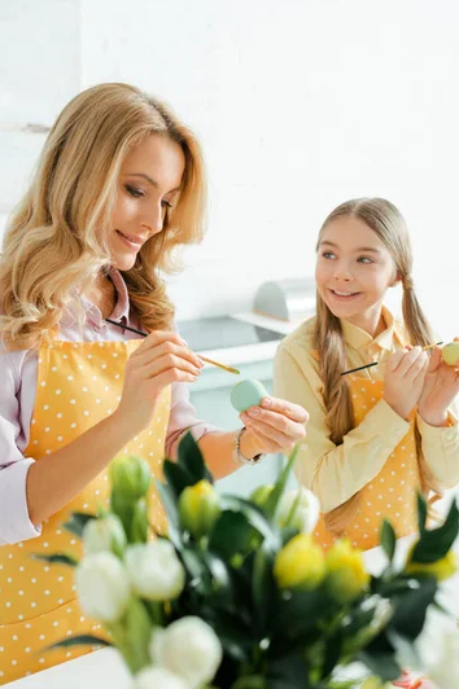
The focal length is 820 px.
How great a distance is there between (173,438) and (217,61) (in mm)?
1897

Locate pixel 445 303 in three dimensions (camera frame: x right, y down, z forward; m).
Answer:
(1.12, -0.21, 4.22)

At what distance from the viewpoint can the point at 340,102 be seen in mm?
3493

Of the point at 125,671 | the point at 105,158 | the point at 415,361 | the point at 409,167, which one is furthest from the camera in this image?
the point at 409,167

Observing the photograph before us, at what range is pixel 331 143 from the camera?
3.49 m

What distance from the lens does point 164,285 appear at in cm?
159

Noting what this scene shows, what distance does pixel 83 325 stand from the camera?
1.42 metres

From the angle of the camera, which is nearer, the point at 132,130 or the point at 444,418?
the point at 132,130

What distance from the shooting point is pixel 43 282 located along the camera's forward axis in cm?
131

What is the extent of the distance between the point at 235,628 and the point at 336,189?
3.10m

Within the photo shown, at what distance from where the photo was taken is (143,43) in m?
2.77

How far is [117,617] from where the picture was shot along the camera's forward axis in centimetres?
58

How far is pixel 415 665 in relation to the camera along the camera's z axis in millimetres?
569

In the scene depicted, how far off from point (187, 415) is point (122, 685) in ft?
1.99

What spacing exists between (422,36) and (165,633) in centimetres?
377

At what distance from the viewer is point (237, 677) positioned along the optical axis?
0.63m

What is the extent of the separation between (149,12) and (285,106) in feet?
2.40

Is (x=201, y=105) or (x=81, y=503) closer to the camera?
(x=81, y=503)

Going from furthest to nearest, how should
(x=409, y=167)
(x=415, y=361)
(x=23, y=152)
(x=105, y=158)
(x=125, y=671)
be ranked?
(x=409, y=167)
(x=23, y=152)
(x=415, y=361)
(x=105, y=158)
(x=125, y=671)

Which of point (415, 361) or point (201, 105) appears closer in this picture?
point (415, 361)

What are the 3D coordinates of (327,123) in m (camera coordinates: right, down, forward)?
(0.42, -0.94, 3.46)

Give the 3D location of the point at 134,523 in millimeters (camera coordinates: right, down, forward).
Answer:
(-77, 145, 663)

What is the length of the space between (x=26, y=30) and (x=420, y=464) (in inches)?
68.5
